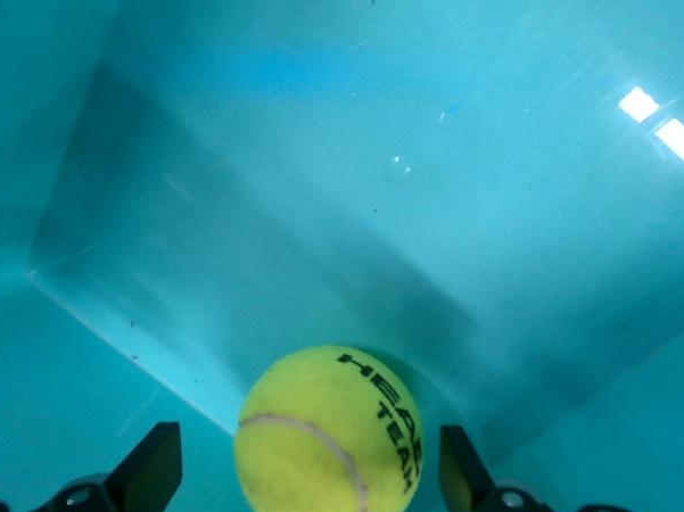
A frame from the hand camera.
I want to touch the blue bin at pixel column 450, row 188. How should I move, in my own frame? Approximately 4.5 centimetres right, 8.9 centimetres up and 1.4 centimetres back.
Can you tell me the distance from the gripper's fingers to the tennis ball at pixel column 329, row 440? approx 3.9 centimetres
